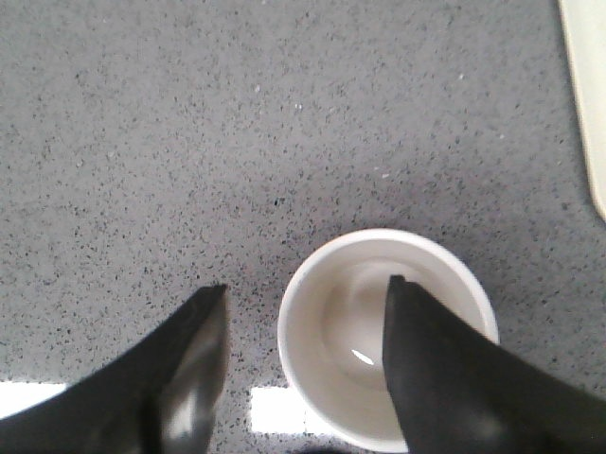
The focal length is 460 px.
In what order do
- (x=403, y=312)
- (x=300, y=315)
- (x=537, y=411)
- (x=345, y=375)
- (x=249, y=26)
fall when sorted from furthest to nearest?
(x=249, y=26) → (x=345, y=375) → (x=300, y=315) → (x=403, y=312) → (x=537, y=411)

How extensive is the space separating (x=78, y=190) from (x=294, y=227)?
0.542 feet

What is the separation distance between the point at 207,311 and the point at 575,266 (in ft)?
0.84

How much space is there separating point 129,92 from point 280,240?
16.8cm

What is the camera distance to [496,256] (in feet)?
0.94

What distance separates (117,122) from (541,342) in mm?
323

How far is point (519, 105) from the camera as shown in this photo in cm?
30.8

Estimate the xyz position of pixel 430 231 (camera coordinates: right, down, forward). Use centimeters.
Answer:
(8.1, 1.6, 29.7)

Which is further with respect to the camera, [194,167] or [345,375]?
[194,167]

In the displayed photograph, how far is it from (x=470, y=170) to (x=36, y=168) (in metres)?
0.32

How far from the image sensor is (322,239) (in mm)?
307

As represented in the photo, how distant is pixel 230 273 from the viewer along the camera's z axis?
0.31 metres

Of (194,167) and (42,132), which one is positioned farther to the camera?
(42,132)

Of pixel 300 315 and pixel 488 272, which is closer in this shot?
pixel 300 315

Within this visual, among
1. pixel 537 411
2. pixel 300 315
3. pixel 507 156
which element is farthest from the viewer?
pixel 507 156

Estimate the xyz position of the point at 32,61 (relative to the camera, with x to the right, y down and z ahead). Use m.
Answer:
(-0.220, -0.117, 0.380)

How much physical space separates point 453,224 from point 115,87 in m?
0.27

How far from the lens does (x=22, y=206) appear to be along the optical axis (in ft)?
1.15

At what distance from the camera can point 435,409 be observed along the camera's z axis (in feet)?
0.29

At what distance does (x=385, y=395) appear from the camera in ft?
0.87

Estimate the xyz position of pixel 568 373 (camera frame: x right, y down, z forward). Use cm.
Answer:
(15.0, 9.5, 26.5)

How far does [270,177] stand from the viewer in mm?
324

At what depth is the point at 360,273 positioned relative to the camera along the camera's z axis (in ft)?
0.95
